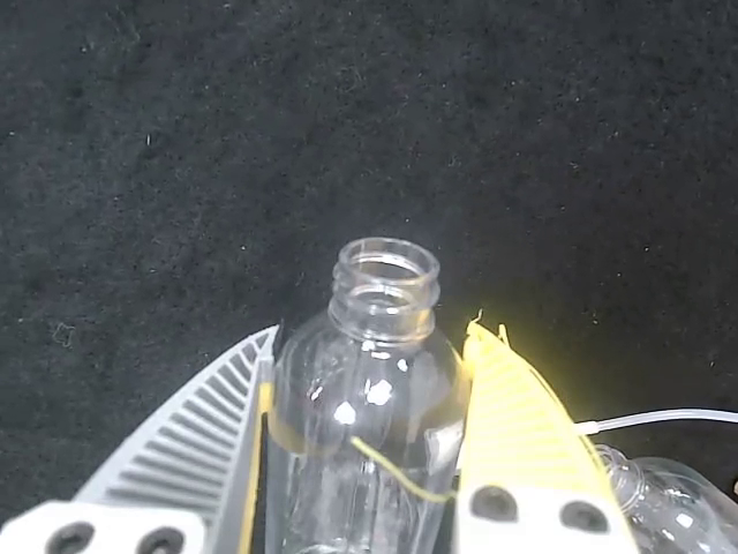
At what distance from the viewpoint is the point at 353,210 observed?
0.181 meters

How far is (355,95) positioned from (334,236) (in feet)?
0.157

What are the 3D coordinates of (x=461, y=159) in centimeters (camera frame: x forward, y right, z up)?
(18.1, 3.7, 3.8)

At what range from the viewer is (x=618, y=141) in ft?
0.599

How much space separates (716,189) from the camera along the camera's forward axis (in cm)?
18.6

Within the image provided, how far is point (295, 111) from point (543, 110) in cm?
8.5

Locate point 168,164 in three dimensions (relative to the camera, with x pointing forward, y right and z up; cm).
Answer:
(17.6, -6.3, 3.5)

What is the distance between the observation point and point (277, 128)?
0.580ft

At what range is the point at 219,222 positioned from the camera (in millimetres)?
179

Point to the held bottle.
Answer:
(375, 391)

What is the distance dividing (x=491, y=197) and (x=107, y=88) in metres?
0.134

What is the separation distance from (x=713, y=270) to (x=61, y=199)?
0.749 feet

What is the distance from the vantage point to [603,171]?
18.3 centimetres

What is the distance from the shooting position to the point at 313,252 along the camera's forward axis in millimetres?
181

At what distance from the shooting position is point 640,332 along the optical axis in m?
0.189
